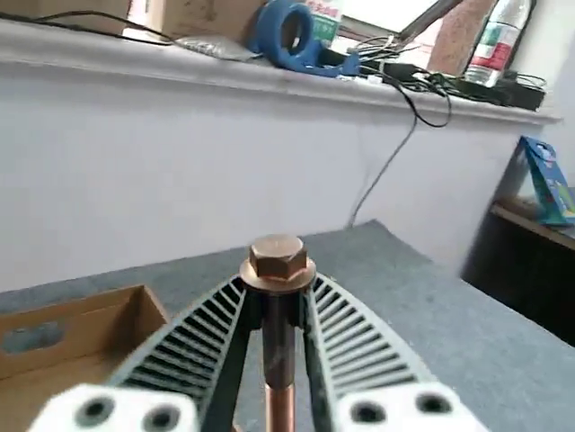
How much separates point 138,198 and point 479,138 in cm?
80.4

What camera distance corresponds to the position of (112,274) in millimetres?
496

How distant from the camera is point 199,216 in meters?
0.542

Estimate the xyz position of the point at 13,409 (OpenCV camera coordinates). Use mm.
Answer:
(-215, 152, 315)

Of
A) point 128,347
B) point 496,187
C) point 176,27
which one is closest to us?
point 128,347

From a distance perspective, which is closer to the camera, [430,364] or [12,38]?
[12,38]

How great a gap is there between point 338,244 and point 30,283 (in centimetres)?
45.7

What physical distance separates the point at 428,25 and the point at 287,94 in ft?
3.477

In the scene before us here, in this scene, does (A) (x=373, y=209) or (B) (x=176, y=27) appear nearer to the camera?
(B) (x=176, y=27)

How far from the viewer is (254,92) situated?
0.512m

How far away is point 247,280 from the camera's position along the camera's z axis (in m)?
0.119

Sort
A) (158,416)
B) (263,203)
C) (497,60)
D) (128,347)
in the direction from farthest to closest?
(497,60) → (263,203) → (128,347) → (158,416)

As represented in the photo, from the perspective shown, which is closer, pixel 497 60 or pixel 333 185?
pixel 333 185

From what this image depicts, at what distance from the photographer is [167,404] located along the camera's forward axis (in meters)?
0.073

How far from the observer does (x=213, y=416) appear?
0.269ft

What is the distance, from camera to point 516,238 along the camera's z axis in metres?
1.327

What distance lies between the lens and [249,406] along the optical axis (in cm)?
36.1

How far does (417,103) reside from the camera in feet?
2.384

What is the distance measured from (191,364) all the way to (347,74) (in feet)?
1.858

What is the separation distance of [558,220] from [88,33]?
120.2cm

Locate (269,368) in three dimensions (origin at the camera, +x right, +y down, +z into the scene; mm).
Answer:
(-6, 50, 135)

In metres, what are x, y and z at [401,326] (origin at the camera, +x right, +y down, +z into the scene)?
(0.146, 0.141, 0.519)

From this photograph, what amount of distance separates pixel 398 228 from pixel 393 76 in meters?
0.333
